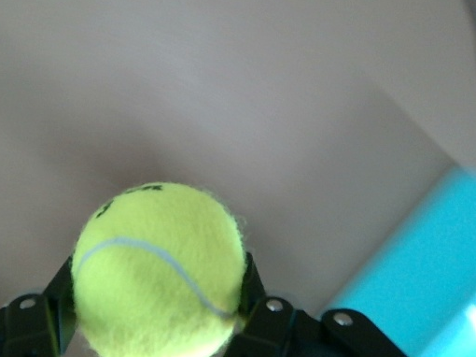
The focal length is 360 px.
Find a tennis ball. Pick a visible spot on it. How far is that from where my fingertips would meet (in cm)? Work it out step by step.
Where the fingertips would meet: at (164, 269), depth ≈ 16.4 cm
Tennis ball: at (160, 257), depth ≈ 12.5 cm
Forward = object depth − fingertip depth = 12.5 − 16.4 = -3.9 cm
Right of the fingertips ≈ 0.1 cm
Down from the fingertips ≈ -1.8 cm
Straight-line distance = √(forward² + right² + down²) = √((-3.9)² + 0.1² + (-1.8)²) = 4.3 cm
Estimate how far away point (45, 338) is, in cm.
9.3
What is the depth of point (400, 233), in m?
0.293
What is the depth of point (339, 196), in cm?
29.6
